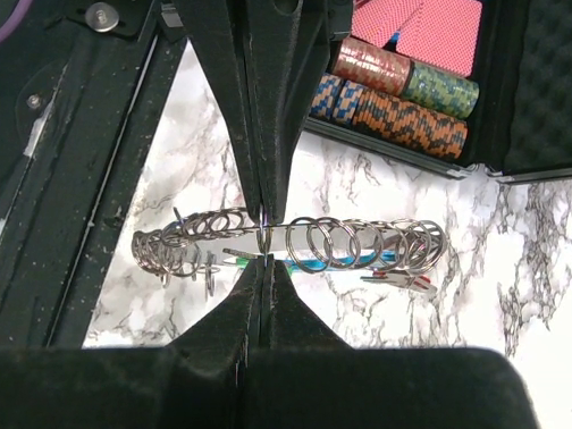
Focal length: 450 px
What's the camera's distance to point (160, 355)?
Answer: About 3.9 cm.
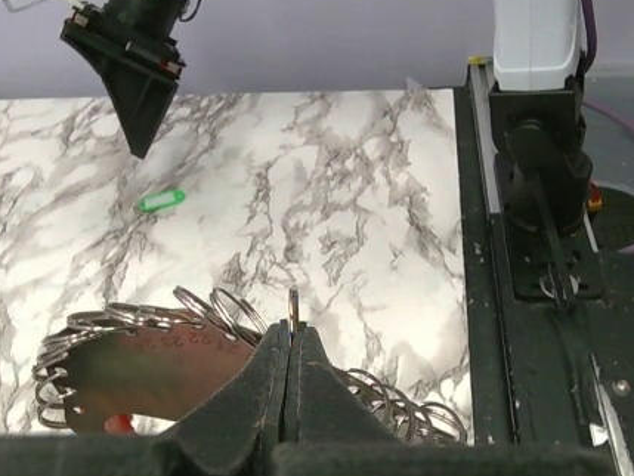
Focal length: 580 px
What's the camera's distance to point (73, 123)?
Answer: About 75.5 cm.
